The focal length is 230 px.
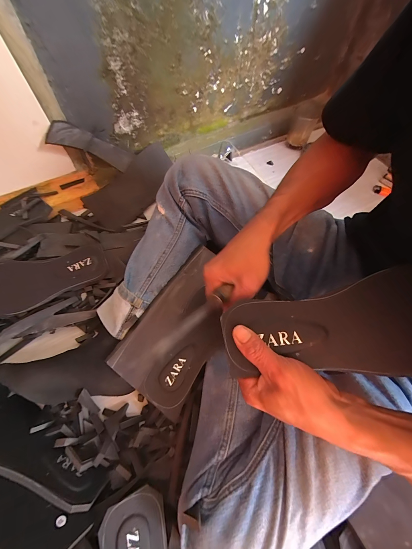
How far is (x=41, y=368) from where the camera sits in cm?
36.5

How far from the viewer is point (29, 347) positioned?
0.44m

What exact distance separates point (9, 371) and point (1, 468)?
4.88 inches

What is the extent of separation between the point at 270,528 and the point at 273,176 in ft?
2.33

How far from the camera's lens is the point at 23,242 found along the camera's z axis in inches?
18.92

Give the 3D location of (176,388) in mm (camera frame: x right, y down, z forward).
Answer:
(-48, 182, 371)

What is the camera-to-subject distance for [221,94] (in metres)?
0.60

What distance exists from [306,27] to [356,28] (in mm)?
190

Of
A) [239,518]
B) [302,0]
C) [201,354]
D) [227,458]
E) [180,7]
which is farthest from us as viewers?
[302,0]

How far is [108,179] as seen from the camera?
1.981 ft

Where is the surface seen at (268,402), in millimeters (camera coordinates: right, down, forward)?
(57, 117, 213)

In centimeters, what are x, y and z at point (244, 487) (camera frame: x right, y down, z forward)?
(4.2, 23.3, 25.4)

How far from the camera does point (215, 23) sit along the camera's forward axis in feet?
1.57

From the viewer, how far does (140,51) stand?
1.512 ft

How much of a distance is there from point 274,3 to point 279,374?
744 mm

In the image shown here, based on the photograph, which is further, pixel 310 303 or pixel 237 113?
pixel 237 113

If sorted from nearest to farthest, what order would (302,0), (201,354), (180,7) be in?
1. (201,354)
2. (180,7)
3. (302,0)

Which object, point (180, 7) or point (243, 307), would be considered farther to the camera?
point (180, 7)

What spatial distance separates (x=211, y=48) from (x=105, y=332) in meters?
0.64

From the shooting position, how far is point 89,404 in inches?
15.24

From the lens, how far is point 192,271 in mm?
423

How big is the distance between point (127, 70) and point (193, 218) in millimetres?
343
